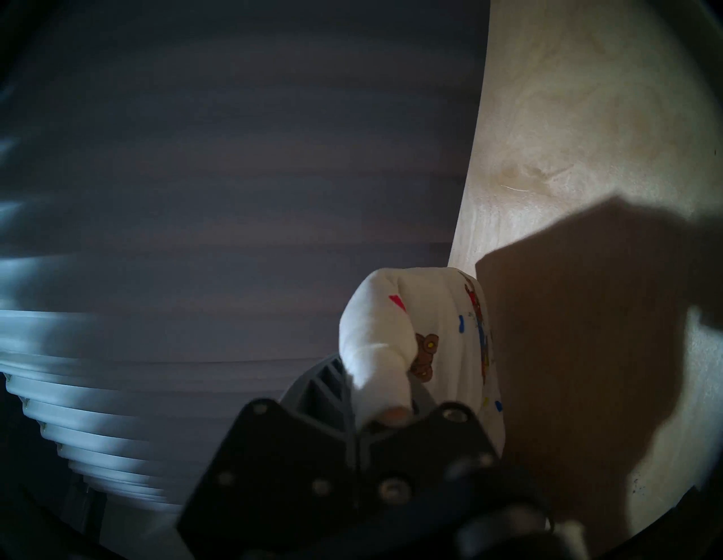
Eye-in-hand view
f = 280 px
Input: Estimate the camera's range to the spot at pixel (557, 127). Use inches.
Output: In camera coordinates, the spot at pixel (557, 127) has a depth of 6.7 inches.
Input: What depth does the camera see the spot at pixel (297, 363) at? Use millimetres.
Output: Seen from the camera, the spot at pixel (297, 363) lies at a depth of 1075 millimetres.
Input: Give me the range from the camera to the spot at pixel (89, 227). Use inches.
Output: From where the picture was taken, the spot at pixel (89, 227) is about 28.1 inches away.
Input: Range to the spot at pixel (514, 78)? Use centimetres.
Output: In this image, the depth of the spot at pixel (514, 78) is roughly 20.2 centimetres.
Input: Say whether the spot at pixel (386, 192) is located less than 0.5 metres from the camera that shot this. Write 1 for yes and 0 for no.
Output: 0
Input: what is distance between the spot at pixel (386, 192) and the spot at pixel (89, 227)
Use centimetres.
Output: Between the spot at pixel (386, 192) and the spot at pixel (89, 227), the distance is 92.8 centimetres.
